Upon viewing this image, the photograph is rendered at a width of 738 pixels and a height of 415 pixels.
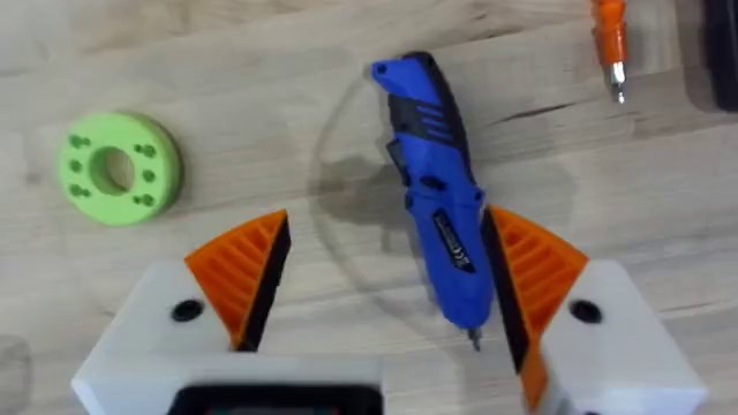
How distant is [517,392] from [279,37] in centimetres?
34.8

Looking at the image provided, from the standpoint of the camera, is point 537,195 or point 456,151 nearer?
point 456,151

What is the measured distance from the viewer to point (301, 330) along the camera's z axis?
1.177 ft

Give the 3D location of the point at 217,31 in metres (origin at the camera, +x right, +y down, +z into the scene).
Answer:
(-0.117, -0.127, 0.315)

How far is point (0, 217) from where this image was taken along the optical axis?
1.162 feet

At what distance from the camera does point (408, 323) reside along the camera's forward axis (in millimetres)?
352

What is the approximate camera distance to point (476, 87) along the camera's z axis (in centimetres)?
31.2

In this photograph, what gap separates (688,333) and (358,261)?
27.3cm

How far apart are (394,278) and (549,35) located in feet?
0.710

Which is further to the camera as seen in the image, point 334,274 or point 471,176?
point 334,274

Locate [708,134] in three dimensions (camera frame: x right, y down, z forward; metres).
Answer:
(0.245, -0.049, 0.308)

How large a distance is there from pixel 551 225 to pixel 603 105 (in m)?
0.096

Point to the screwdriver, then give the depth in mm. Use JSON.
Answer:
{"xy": [438, 219], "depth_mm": 289}

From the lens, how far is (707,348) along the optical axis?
341 mm

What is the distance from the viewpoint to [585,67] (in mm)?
305

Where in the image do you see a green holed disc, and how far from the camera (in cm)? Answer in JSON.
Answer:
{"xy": [119, 167], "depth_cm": 33.8}

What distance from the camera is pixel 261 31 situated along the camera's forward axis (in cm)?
31.4

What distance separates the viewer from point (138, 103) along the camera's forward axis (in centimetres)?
32.9

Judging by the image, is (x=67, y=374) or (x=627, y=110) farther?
(x=67, y=374)
